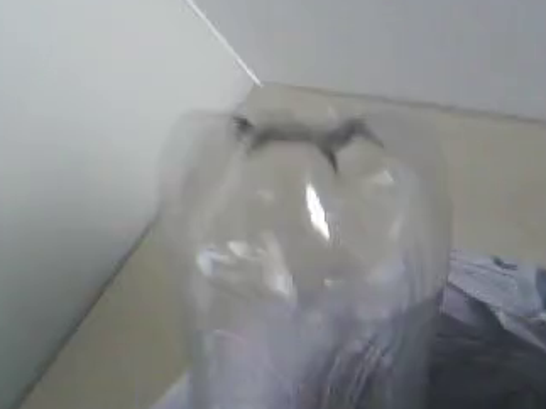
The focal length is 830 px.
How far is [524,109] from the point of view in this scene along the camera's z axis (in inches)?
25.39

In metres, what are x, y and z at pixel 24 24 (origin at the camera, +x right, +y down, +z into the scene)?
(-0.215, -0.155, 0.699)

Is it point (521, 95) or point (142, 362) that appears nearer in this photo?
point (521, 95)

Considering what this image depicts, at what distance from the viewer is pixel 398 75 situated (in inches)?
28.00

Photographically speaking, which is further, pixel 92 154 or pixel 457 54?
pixel 92 154

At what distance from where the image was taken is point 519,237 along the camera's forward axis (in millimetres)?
616

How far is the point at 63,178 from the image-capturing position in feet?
2.510

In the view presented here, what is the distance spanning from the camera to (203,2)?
792 millimetres

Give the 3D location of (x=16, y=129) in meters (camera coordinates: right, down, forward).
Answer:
(-0.226, -0.066, 0.720)

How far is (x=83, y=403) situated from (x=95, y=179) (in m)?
0.203

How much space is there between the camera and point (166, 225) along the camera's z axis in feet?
2.777

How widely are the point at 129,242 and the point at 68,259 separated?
6.7 cm

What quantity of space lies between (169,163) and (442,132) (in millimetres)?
283

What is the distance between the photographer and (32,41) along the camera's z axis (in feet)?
2.323

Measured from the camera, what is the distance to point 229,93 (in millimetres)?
867

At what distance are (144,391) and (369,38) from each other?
0.352 metres

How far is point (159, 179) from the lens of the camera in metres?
0.839

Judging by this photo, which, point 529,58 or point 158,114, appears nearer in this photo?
point 529,58

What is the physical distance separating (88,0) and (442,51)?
1.039ft

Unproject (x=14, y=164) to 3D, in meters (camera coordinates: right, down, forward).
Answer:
(-0.230, -0.035, 0.729)

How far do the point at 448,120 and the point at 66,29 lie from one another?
34.6cm
